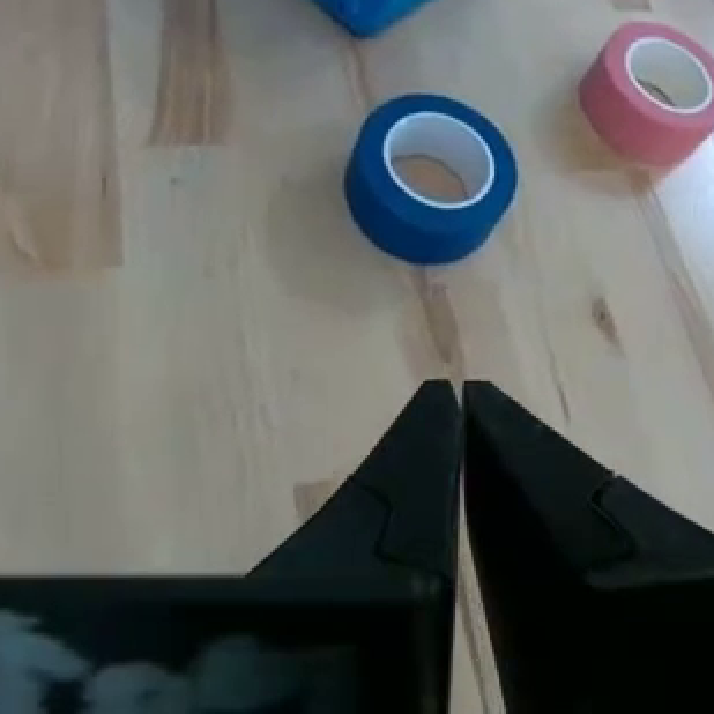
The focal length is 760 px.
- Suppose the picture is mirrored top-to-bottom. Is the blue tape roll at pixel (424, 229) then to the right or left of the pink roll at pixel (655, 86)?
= left
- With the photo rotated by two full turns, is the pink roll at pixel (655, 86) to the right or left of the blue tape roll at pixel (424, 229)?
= right
